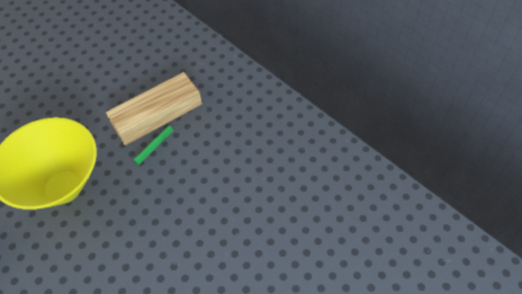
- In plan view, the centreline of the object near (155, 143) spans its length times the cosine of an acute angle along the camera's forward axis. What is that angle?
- About 41 degrees.
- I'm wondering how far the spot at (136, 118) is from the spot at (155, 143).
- About 3.5 centimetres.
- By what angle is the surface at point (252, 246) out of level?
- About 0 degrees.
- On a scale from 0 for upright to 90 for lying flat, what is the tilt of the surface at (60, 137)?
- About 30 degrees.
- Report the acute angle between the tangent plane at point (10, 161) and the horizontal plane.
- About 61 degrees.
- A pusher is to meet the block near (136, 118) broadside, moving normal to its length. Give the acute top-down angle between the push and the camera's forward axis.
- About 34 degrees.
